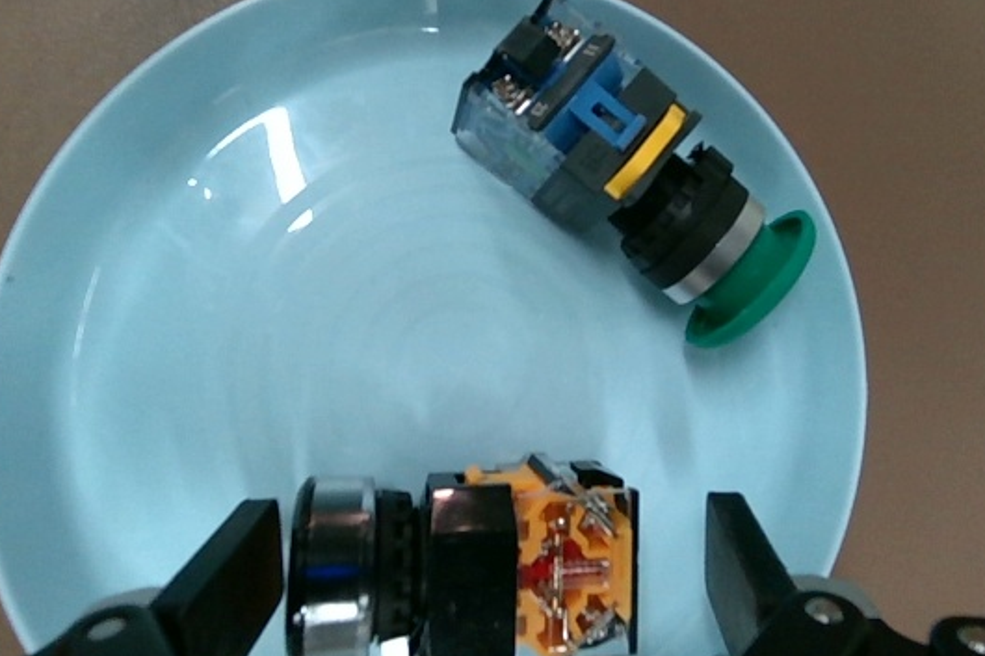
Robot, is the small orange-and-black switch near (472, 573) under 1 cm from your finger tips? (Y/N)
=> N
State the distance between the gripper fingertips and the pale blue plate near (168, 326). Give it in centimeters.
=> Estimated at 8.4 cm.
